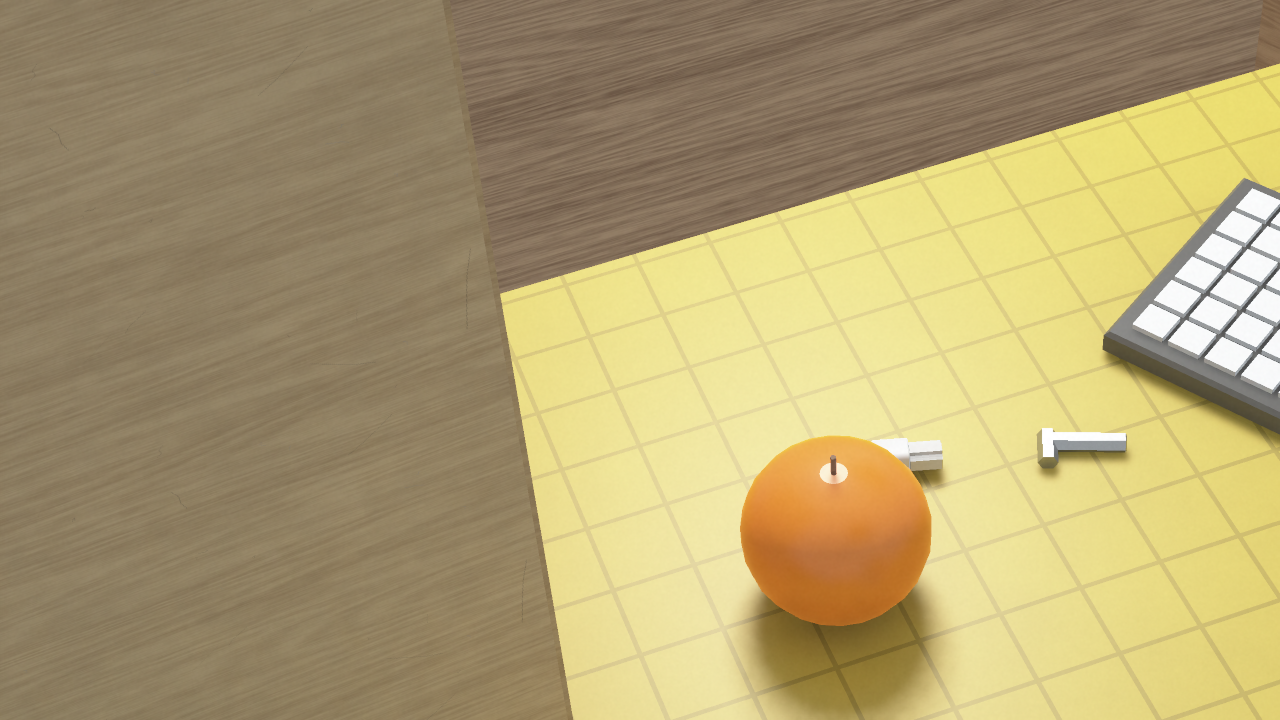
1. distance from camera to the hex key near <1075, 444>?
45.1 in
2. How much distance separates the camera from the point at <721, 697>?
42.3 in
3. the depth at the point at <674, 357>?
47.7 in
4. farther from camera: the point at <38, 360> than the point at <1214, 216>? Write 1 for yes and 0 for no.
0
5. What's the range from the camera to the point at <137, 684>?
35.9 in
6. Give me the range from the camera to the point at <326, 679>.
37.5 in
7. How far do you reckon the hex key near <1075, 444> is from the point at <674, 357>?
7.7 in
